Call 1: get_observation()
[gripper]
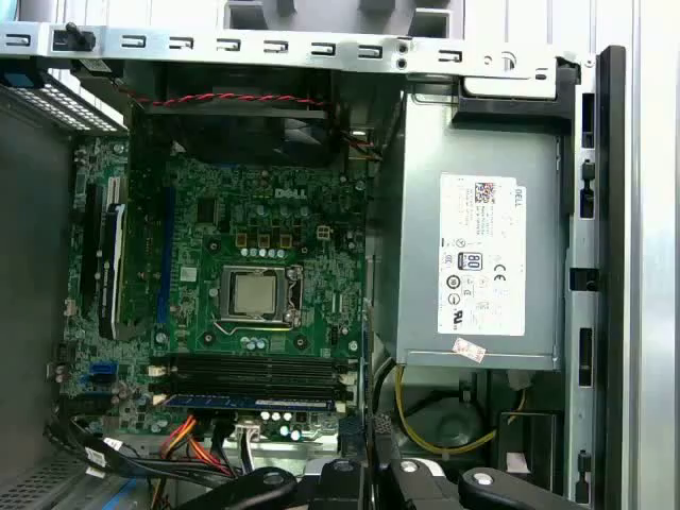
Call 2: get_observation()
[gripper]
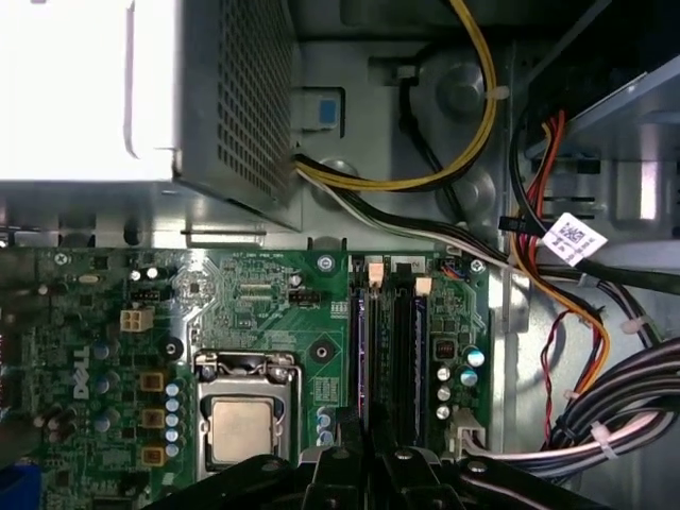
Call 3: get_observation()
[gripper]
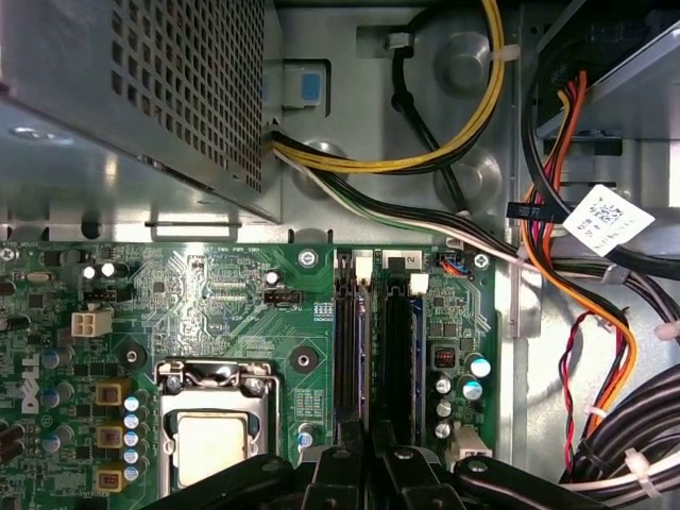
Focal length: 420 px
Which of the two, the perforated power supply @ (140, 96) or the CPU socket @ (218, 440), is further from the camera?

the CPU socket

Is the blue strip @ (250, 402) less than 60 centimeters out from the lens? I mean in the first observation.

yes

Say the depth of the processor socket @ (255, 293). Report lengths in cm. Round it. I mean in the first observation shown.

34 centimeters

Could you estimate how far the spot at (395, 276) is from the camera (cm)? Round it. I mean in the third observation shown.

16 centimeters

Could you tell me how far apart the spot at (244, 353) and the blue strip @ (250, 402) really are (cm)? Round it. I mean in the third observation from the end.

4 centimeters

